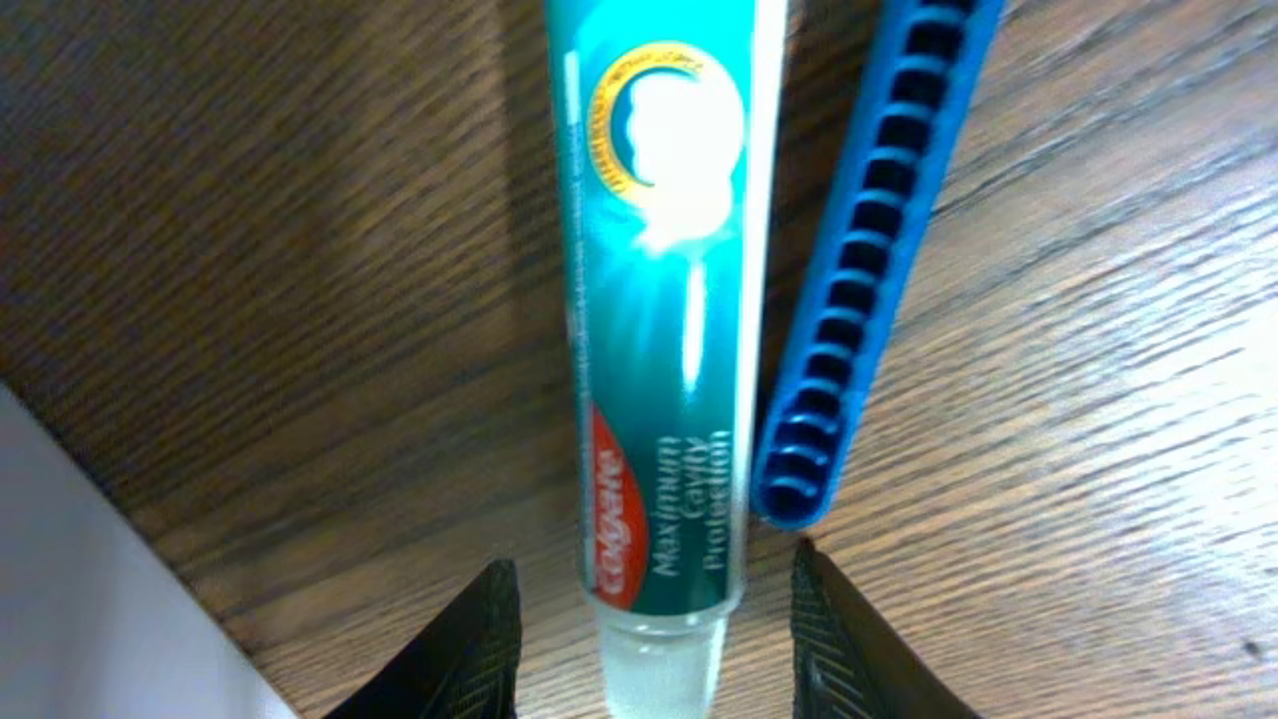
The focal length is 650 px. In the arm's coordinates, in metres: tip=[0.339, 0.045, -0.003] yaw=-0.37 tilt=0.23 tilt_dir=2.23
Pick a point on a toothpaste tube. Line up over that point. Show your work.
Toothpaste tube: at (663, 66)
Where the gripper would land: (632, 596)
Gap right in the image ≈ 0.005 m
Gap up in the image ≈ 0.070 m
Image right, in the arm's axes = (cos(yaw), sin(yaw)) = (cos(-0.37), sin(-0.37)) = (0.932, -0.362)
Image up, in the arm's axes = (-sin(yaw), cos(yaw)) = (0.362, 0.932)
Move = gap right × image right + gap up × image up = 0.005 × (0.932, -0.362) + 0.070 × (0.362, 0.932) = (0.030, 0.063) m
New position = tip + move = (0.339, 0.045) + (0.030, 0.063) = (0.369, 0.108) m
Length of the move = √(0.030² + 0.063²) = 0.070 m
Lined up before the move (within 0.02 m)? 0.070 ≥ 0.02, so no
